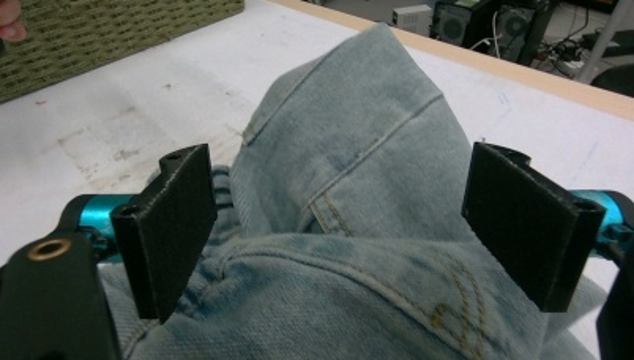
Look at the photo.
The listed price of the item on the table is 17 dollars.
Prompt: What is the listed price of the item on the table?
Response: 17 dollars

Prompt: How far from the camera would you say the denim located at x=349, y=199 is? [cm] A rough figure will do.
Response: 16

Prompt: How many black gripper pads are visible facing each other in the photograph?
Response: There are two black gripper pads visible.

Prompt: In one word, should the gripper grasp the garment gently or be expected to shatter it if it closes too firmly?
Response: Gently

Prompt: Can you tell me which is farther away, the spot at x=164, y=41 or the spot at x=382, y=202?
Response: spot at x=164, y=41

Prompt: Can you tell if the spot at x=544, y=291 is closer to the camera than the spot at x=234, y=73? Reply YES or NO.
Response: YES

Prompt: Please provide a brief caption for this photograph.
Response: Robotic gripper above crumpled fabric

